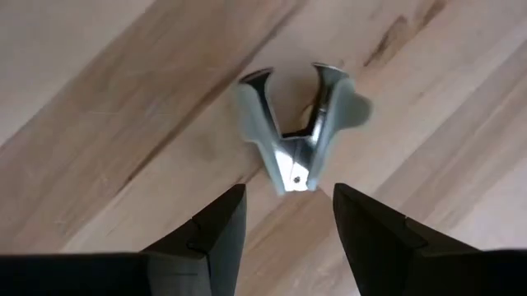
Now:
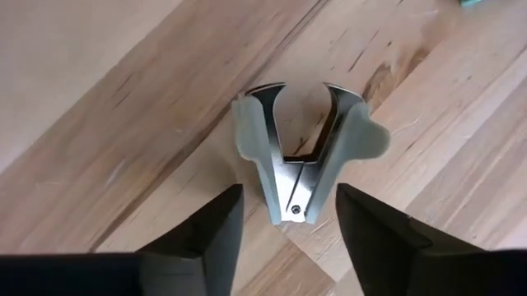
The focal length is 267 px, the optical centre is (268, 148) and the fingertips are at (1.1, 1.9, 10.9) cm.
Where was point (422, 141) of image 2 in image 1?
[430, 90]
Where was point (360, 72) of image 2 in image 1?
[379, 23]
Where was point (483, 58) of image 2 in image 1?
[494, 12]
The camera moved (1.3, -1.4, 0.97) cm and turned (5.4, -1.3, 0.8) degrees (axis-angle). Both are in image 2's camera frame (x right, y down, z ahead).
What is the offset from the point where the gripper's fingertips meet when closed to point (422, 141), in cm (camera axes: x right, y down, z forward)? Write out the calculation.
Same point in image 1: (430, 90)
Lens distortion: small
Without the rotation = (430, 90) rotated by (-5.4, 1.3, -0.8) degrees = (435, 113)
Shift in y = 113 - 141 = -28 px
Pixels from centre = 113 - 148 = -35 px
Depth = (focal length × move down - pixels from centre × move ahead) / shift = (267 × (-1.4) - (-35) × 0.97) / (-28) = (-373.8 - (-33.95)) / (-28) = -339.85 / (-28) = 12.1 cm
Right of the camera = (x - centre x) × depth / focal length = (422 - 268) × 12.1 / 267 = 7.0 cm
Down from the camera = (y - centre y) × depth / focal length = (141 - 148) × 12.1 / 267 = -0.3 cm
From the fingertips = (right, down, depth) - fingertips = (7.0, -0.3, 12.1) - (1.1, 1.9, 10.9) = (5.9, -2.2, 1.2) cm
If I closed now, would that point be between the fingertips? no
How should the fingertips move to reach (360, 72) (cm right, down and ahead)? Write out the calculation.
Same point in image 1: (379, 23)
Lens distortion: small
Without the rotation = (379, 23) rotated by (-5.4, 1.3, -0.8) degrees = (380, 50)
Shift in y = 50 - 72 = -22 px
Pixels from centre = 50 - 148 = -98 px
Depth = (focal length × move down - pixels from centre × move ahead) / shift = (267 × (-1.4) - (-98) × 0.97) / (-22) = (-373.8 - (-95.06)) / (-22) = -278.74 / (-22) = 12.7 cm
Right of the camera = (x - centre x) × depth / focal length = (360 - 268) × 12.7 / 267 = 4.4 cm
Down from the camera = (y - centre y) × depth / focal length = (72 - 148) × 12.7 / 267 = -3.6 cm
From the fingertips = (right, down, depth) - fingertips = (4.4, -3.6, 12.7) - (1.1, 1.9, 10.9) = (3.3, -5.5, 1.8) cm
If I closed now, would that point be between the fingertips? no
